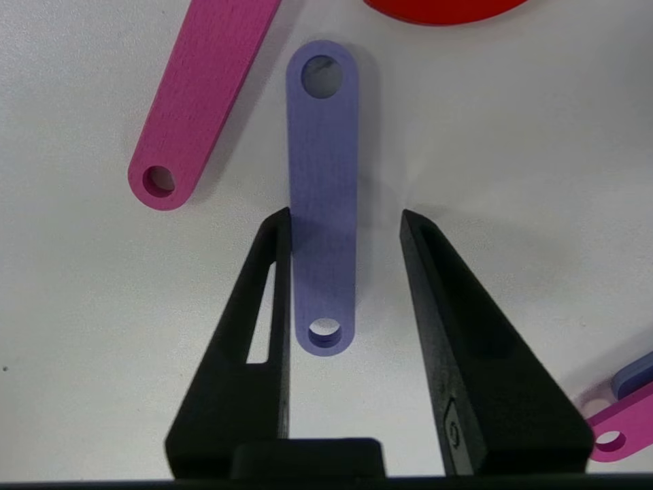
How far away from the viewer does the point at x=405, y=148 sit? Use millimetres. 122
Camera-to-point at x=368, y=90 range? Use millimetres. 116
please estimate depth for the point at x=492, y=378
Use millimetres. 73
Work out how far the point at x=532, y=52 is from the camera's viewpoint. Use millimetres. 112
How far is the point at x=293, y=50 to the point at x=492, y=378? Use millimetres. 90
